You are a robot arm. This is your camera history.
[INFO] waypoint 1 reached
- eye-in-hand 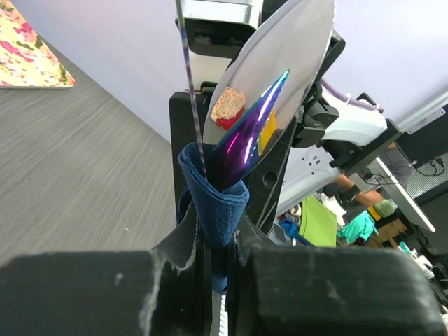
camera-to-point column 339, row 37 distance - 22.0 centimeters
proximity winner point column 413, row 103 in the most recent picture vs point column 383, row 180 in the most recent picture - point column 413, row 103 in the most recent picture
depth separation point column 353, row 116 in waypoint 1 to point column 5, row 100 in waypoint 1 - 10.6 centimeters
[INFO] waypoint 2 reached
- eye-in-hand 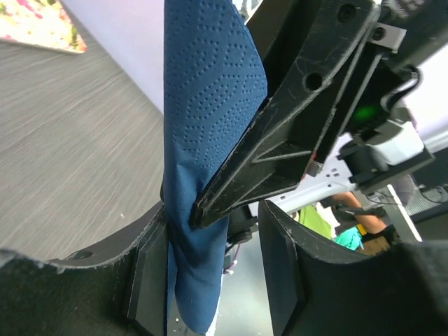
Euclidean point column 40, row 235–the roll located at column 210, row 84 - 36.6 centimeters
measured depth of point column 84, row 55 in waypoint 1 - 73.1 centimeters
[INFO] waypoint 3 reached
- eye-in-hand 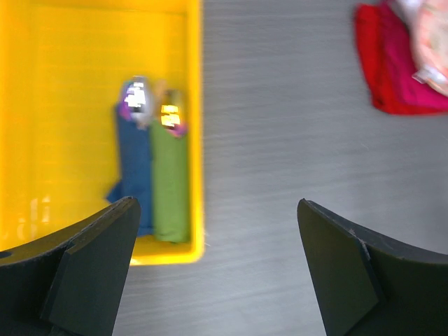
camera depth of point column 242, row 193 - 42.1 centimeters
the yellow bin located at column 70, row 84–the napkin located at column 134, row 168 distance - 15.3 centimeters
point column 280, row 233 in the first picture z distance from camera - 96.7 centimeters
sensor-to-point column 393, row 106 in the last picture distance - 44.5 centimeters
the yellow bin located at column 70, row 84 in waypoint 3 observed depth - 38.9 centimeters
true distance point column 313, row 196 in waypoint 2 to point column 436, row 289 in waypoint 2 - 49.5 centimeters
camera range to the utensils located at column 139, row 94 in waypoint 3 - 38.4 centimeters
